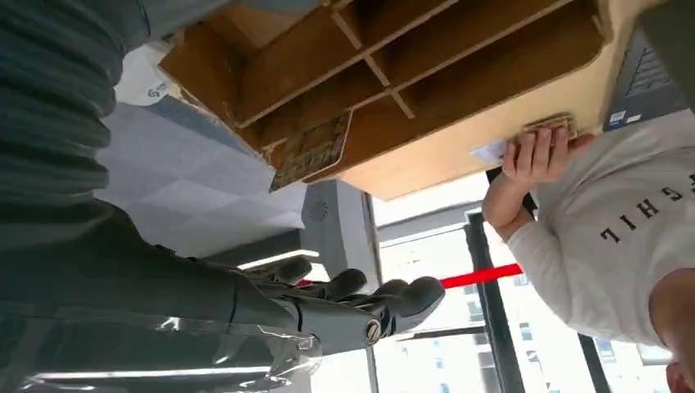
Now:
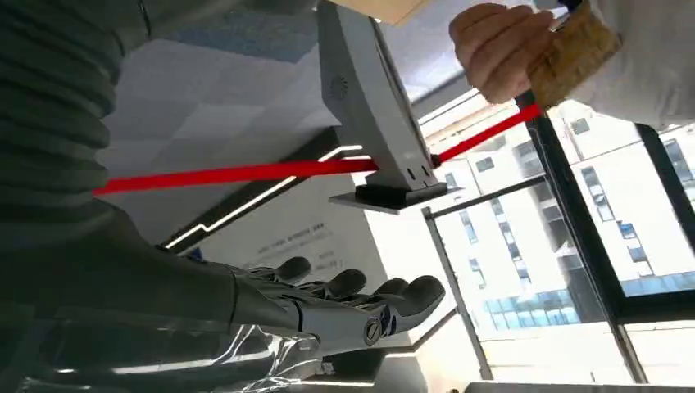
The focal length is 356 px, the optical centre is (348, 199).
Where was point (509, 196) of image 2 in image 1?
[450, 338]
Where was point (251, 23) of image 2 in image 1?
hidden
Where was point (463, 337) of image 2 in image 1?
out of view
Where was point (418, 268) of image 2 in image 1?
out of view
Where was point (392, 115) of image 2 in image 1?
[360, 247]
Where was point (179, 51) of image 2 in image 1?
[183, 134]
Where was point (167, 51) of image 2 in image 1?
[172, 131]
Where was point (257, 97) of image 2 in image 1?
[238, 187]
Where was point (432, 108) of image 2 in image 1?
[394, 236]
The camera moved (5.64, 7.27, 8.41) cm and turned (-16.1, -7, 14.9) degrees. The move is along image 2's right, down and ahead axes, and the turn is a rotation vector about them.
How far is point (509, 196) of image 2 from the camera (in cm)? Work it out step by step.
Same point in image 1: (450, 338)
Lens distortion: small
With the camera's turn undone = (450, 338) rotated by (16.1, 7, -14.9) degrees = (511, 201)
Parallax in y = 201 - 196 = 5 px, too small to triangulate
Depth ≈ 365.7 cm
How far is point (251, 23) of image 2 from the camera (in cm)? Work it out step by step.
Same point in image 1: hidden, so can't triangulate
Depth ≈ 163.3 cm
